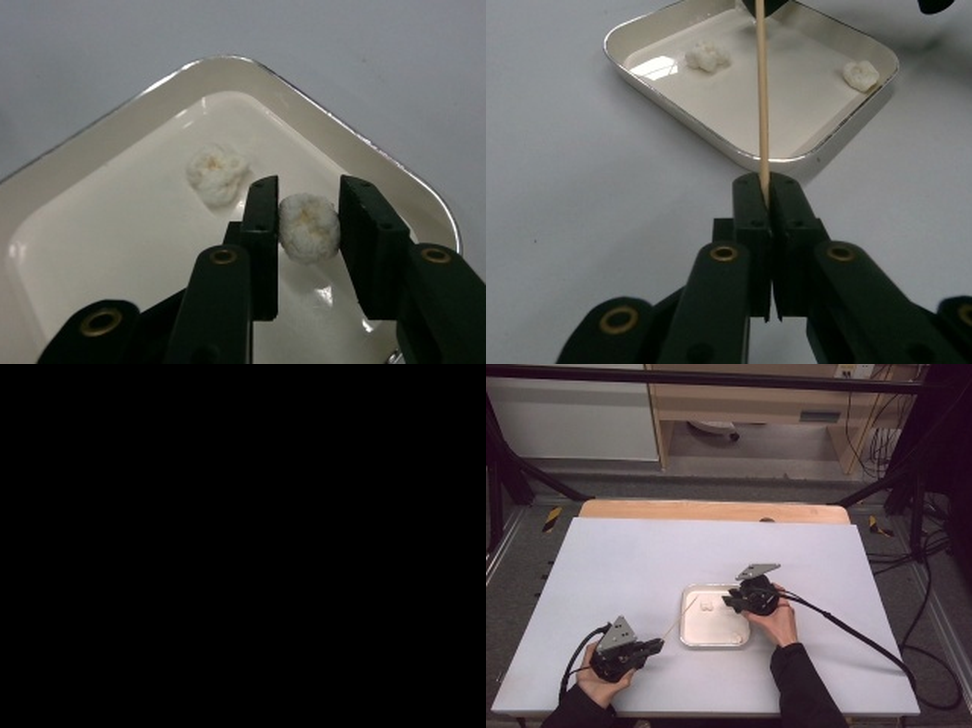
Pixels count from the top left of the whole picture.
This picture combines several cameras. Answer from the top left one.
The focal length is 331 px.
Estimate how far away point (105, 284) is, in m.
0.128
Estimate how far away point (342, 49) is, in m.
0.188
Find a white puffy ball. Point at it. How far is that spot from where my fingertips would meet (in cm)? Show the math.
Where the fingertips would meet: pixel (308, 200), depth ~ 11.2 cm
White puffy ball: pixel (308, 226), depth ~ 9.1 cm
Ahead = object depth - fingertip depth = 9.1 - 11.2 = -2.1 cm
Right of the fingertips ~ -0.1 cm
Down from the fingertips ~ 0.6 cm
Distance = sqrt(ahead**2 + right**2 + down**2) = sqrt((-2.1)**2 + (-0.1)**2 + 0.6**2) = 2.2 cm
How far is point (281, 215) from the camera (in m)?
0.096
